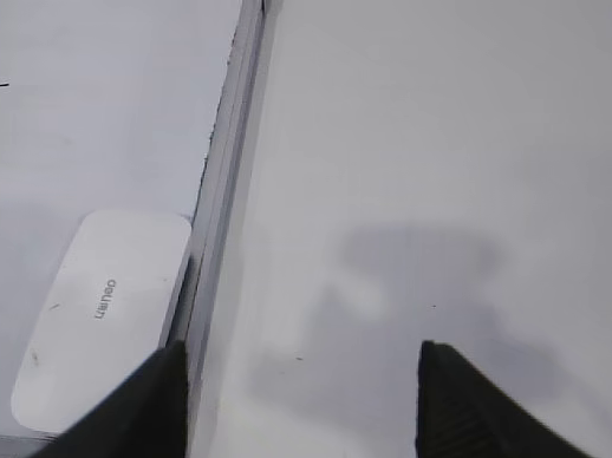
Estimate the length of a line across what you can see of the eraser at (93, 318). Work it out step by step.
Real size ≈ 6.2 cm
Edge pixels: (45, 300), (157, 342)
Apparent size = √((157 - 45)² + (342 - 300)²) = 120 px
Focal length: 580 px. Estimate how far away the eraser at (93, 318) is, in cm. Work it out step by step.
Depth = focal length · real size / apparent size = 580 · 6.2 / 120 = 30.0 cm
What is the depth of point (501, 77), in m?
0.481
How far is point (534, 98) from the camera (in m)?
0.467
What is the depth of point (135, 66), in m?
0.453
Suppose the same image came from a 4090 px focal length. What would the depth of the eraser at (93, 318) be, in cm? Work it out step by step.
Depth = focal length · real size / apparent size = 4090 · 6.2 / 120 = 211.3 cm
